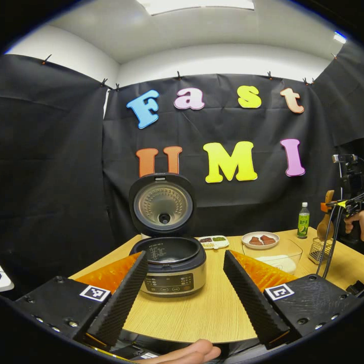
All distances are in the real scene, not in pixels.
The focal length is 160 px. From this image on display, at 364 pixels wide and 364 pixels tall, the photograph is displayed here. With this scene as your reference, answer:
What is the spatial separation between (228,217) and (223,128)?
690 mm

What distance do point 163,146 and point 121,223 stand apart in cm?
68.9

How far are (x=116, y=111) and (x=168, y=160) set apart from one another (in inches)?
25.10

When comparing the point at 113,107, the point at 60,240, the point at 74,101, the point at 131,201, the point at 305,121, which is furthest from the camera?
the point at 113,107

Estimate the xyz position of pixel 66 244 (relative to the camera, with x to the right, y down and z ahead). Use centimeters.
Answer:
(-71.8, 43.6, 73.8)

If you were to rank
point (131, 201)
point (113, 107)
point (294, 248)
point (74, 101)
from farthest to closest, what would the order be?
point (113, 107), point (74, 101), point (294, 248), point (131, 201)

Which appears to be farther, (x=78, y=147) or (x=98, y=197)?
(x=98, y=197)

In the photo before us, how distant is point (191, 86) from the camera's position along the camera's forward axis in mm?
1054

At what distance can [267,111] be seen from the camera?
98.3 cm

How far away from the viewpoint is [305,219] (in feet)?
2.08

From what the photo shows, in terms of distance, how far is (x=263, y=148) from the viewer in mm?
1000

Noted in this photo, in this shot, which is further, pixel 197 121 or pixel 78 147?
pixel 197 121

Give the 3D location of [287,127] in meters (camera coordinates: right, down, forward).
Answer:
(0.777, -0.457, 0.946)

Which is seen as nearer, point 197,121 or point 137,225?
point 137,225

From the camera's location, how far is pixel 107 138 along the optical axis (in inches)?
42.29

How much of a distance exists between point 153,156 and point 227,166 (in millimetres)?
505

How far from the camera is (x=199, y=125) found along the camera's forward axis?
1.06 meters

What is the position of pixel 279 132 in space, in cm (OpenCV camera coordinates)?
(69.8, -40.9, 96.5)

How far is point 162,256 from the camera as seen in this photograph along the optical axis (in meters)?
0.53

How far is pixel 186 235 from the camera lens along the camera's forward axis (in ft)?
1.82

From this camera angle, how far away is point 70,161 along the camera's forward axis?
2.741ft

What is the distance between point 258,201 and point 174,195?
71.8cm

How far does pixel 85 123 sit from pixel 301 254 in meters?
1.51
